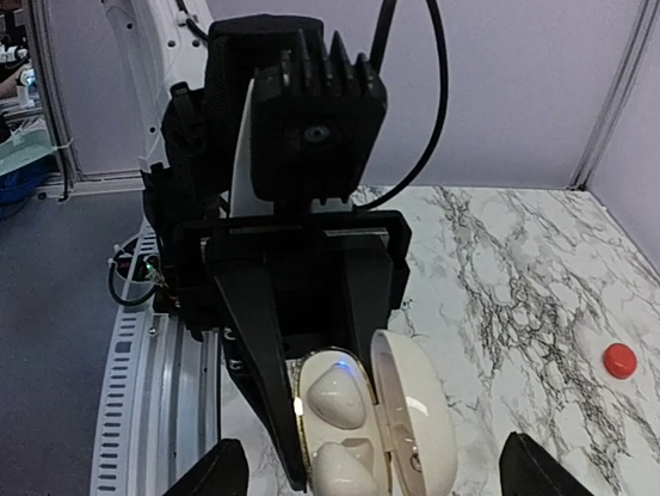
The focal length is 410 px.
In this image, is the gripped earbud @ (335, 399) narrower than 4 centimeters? yep
